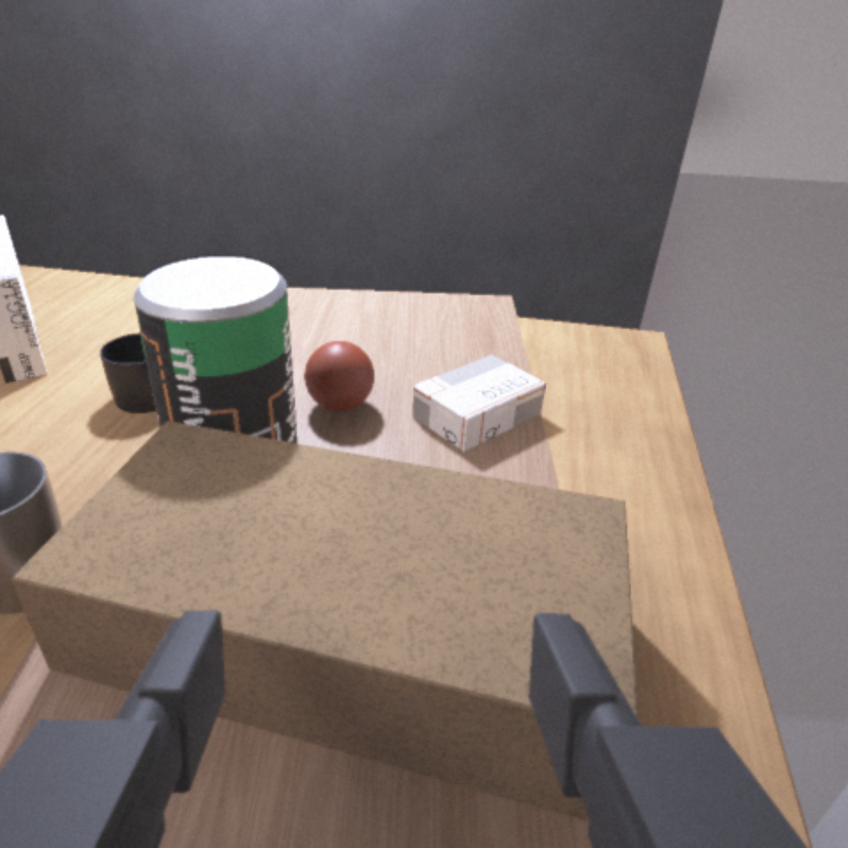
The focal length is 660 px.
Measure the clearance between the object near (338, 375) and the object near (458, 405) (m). 0.026
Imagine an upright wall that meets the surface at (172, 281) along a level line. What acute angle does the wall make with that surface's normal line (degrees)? 0
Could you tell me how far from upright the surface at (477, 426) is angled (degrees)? 1
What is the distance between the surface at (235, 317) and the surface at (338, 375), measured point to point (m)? 0.111
